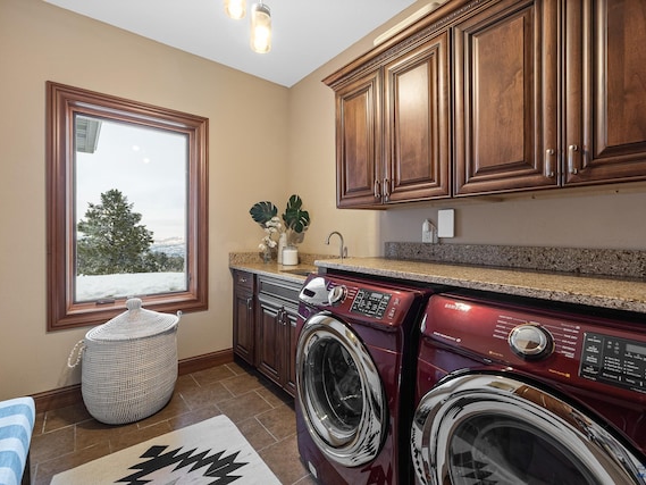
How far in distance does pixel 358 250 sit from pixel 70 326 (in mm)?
2179

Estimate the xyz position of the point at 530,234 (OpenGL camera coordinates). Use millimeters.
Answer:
(1046, 40, -1555)

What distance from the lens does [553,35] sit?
113 cm

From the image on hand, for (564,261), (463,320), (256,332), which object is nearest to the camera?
(463,320)

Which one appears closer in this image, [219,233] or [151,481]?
[151,481]

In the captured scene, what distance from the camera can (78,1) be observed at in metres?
2.06

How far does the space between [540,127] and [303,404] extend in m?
1.61

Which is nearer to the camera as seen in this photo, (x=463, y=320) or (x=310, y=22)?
(x=463, y=320)

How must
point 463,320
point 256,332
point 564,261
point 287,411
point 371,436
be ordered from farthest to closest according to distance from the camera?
1. point 256,332
2. point 287,411
3. point 564,261
4. point 371,436
5. point 463,320

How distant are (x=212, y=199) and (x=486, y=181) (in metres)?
2.26

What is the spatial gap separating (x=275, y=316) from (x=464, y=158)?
1.60 metres

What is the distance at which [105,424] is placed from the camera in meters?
1.93

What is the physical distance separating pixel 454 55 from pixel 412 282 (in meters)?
1.07

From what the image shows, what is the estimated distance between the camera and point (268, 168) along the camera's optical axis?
3165 mm

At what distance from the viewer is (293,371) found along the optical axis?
2.05 meters

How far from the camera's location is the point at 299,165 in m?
3.13

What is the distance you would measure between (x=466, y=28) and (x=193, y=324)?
9.15ft

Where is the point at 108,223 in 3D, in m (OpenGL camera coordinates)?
(-1.70, 0.15, -2.39)

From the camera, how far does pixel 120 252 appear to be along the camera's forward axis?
8.02 ft

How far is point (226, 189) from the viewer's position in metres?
2.88

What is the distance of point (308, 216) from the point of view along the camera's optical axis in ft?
9.76

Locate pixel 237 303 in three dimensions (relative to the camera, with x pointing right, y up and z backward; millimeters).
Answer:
(-790, -568, -2815)

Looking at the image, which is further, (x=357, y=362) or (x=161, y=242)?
(x=161, y=242)
